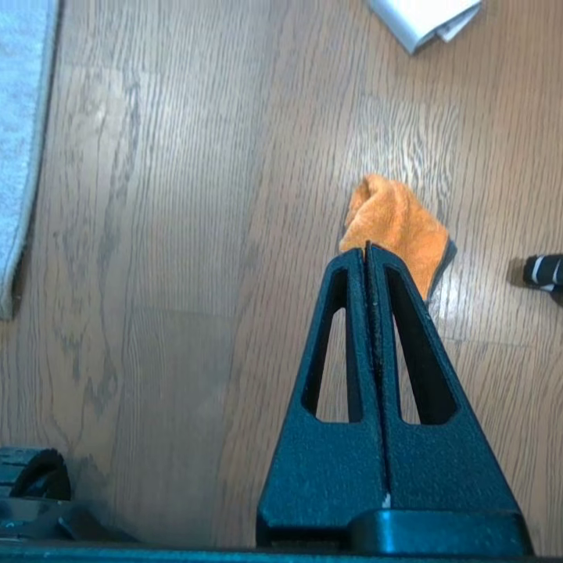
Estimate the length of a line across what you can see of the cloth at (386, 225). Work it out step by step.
True size ≈ 13.1 cm
Edge pixels: (349, 204), (445, 259)
Apparent size = √((445 - 349)² + (259 - 204)²) = 111 px
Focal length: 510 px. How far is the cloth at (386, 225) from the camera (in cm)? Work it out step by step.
Depth = focal length · true size / apparent size = 510 · 13.1 / 111 = 60.2 cm
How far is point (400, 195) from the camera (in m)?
0.582
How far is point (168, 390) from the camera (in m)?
0.615
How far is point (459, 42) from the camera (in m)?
0.638
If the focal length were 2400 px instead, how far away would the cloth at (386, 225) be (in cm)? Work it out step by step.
Depth = focal length · true size / apparent size = 2400 · 13.1 / 111 = 283.2 cm
